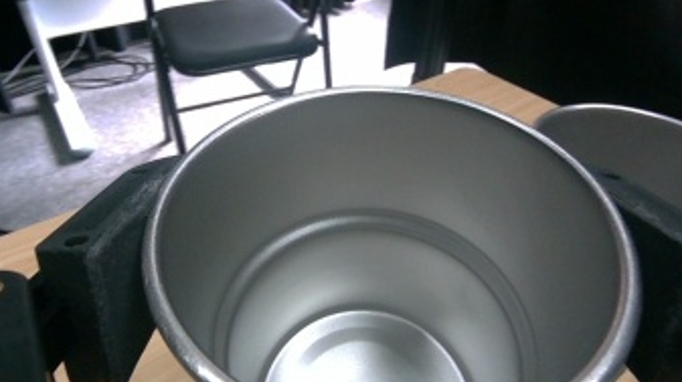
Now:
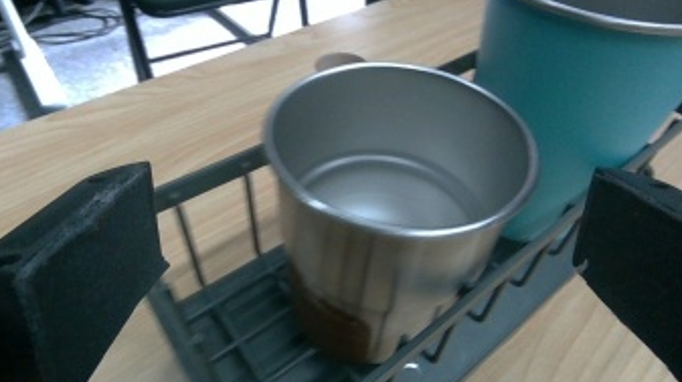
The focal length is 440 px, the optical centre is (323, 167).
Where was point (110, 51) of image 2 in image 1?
[138, 97]
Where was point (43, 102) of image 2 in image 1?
[72, 146]
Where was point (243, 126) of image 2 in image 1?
hidden
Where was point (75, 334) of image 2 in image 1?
on the gripper
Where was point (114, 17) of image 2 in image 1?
[143, 63]
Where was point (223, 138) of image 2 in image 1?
hidden
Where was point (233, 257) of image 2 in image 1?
hidden
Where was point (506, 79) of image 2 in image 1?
hidden
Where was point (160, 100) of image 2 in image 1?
hidden
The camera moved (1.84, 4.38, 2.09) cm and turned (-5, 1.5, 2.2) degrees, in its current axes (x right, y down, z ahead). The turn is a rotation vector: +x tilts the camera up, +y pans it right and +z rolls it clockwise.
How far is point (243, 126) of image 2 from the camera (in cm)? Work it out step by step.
In image 1: hidden, so can't triangulate
Depth ≈ 33.4 cm
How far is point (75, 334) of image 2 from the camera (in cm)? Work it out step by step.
In image 1: it moves with the camera, so can't triangulate
Depth ≈ 6.5 cm
